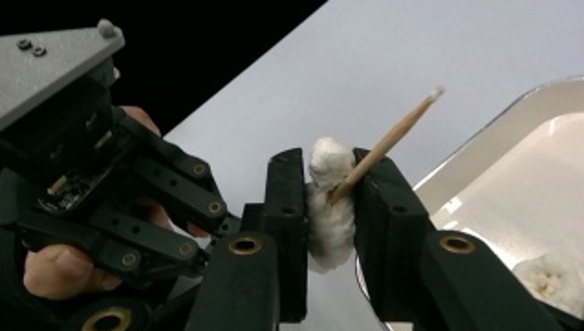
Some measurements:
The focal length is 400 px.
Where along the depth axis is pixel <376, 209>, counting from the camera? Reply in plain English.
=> The distance between the lens and pixel <376, 209> is 8.3 cm.
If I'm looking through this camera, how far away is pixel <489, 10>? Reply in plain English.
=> Along the camera's viewing axis, pixel <489, 10> is 29.0 cm out.
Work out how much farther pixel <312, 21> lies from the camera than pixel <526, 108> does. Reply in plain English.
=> Taking pixel <526, 108> as the reference, pixel <312, 21> is farther away by 27.3 cm.
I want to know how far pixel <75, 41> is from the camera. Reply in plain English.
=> From the look of it, pixel <75, 41> is 14.3 cm from the camera.
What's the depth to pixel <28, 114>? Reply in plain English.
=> Pixel <28, 114> appears at a camera distance of 14.1 cm.
